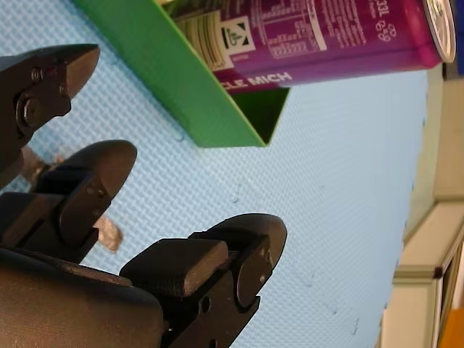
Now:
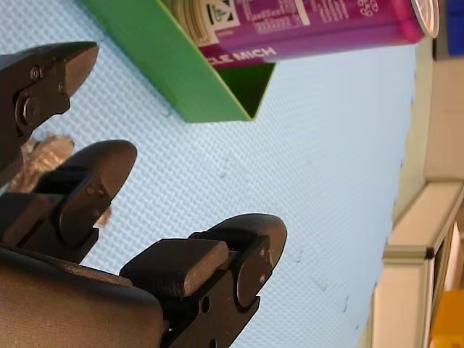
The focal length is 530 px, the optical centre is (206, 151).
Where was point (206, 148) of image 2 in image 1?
[220, 174]
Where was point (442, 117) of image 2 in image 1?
[452, 137]
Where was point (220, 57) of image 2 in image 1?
[235, 82]
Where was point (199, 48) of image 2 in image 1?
[213, 71]
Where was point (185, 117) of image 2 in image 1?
[198, 141]
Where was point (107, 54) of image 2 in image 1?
[120, 77]
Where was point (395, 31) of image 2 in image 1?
[412, 56]
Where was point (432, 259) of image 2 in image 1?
[440, 279]
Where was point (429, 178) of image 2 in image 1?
[438, 198]
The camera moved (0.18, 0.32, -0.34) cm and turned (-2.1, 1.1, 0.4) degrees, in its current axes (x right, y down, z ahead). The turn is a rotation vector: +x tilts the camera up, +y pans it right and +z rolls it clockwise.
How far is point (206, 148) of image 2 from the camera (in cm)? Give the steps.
Same point in image 1: (220, 174)
Lens distortion: small
Without the rotation = (220, 174) rotated by (2.1, -1.1, -0.4) degrees = (210, 154)
Disparity in y = 154 − 148 = 6 px, too small to triangulate
Estimated depth ≈ 28.9 cm
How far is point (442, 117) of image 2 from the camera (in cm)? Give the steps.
Same point in image 1: (452, 137)
Lens distortion: too large to triangulate
Estimated depth ≈ 136.1 cm
